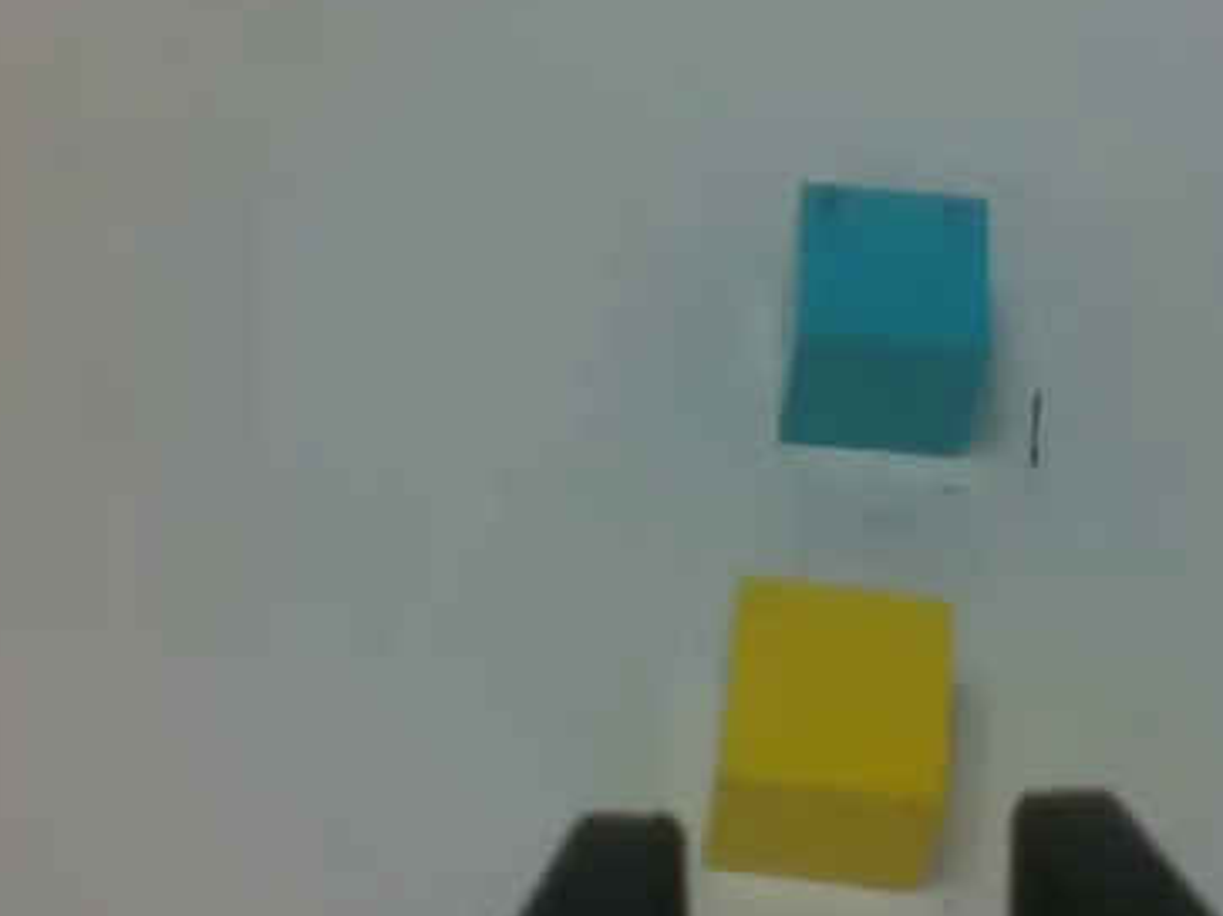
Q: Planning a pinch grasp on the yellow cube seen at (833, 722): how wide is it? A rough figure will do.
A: About 4 cm.
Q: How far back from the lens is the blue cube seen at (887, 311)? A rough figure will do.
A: 41 cm.
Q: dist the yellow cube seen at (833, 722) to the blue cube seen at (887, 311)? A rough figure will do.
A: Roughly 9 cm.
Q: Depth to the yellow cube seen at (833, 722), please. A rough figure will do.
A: 36 cm from the camera.
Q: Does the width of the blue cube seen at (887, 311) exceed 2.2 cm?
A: yes
